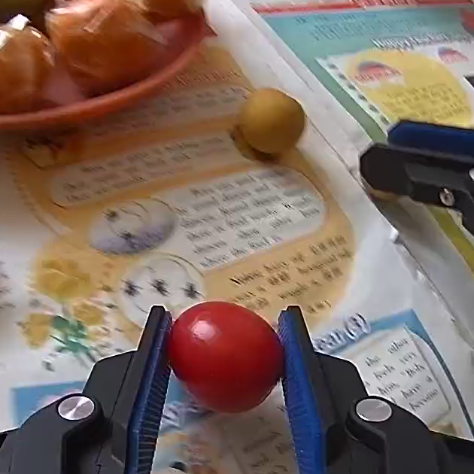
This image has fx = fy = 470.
Placing cropped thumbnails of the cherry tomato near 224,350 and the newspaper near 383,42 side by side in their original left-to-right order, which would be at the right end, the cherry tomato near 224,350 or the newspaper near 383,42? -> the newspaper
If something were placed exactly halfway between the cherry tomato near 224,350 and the newspaper near 383,42, would it appear to the left of the cherry tomato near 224,350? -> no
If a grayscale depth render shows close things white and distant things black, which would be whiter, the cherry tomato near 224,350 or the newspaper near 383,42? -> the cherry tomato
Sweeping your gaze down the frame from its upper edge, which would you notice first, the cherry tomato near 224,350 or the newspaper near 383,42? -> the newspaper
